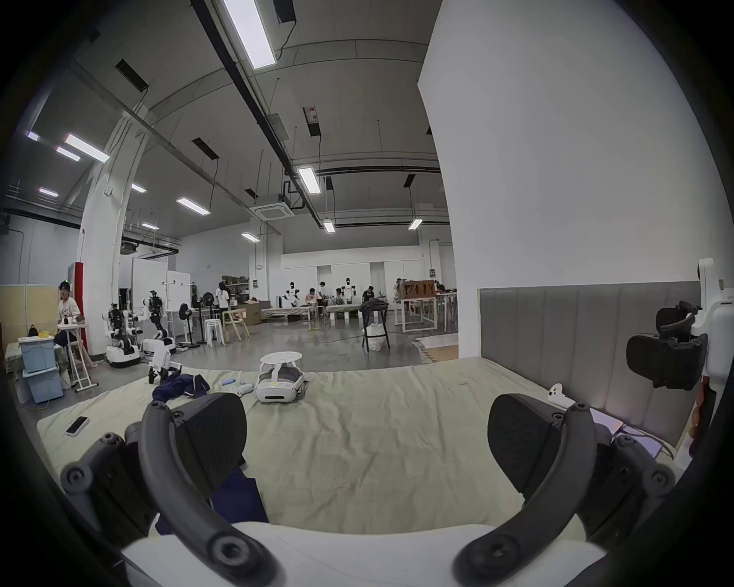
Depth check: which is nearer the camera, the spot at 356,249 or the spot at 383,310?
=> The spot at 383,310.
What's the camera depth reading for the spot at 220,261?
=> 7.33 metres.
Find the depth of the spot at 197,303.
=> 3.87 metres.
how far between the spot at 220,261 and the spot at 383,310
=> 7.46 metres.
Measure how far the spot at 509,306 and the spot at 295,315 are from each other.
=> 7.28 metres.
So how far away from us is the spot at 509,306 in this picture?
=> 0.83 metres.
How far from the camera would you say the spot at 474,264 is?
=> 1.25 metres.
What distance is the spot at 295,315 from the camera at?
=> 7.35 metres.
